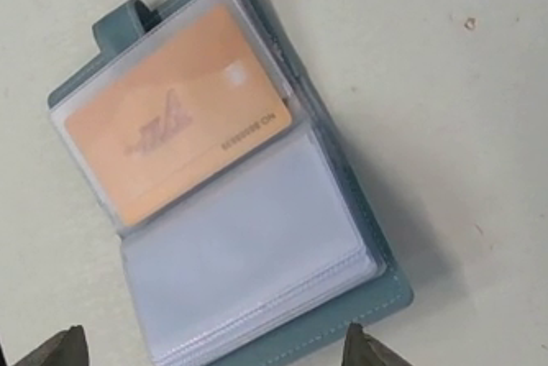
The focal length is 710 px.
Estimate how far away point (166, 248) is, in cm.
28.6
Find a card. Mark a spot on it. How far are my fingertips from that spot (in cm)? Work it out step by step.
Where the fingertips would meet: pixel (211, 346), depth ≈ 14.9 cm
Card: pixel (186, 110), depth ≈ 28.5 cm
Forward = object depth - fingertip depth = 28.5 - 14.9 = 13.6 cm
Right of the fingertips ≈ -1.2 cm
Down from the fingertips ≈ -7.9 cm
Distance = √(forward² + right² + down²) = √(13.6² + (-1.2)² + (-7.9)²) = 15.8 cm
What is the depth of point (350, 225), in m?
0.245
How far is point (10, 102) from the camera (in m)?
0.332
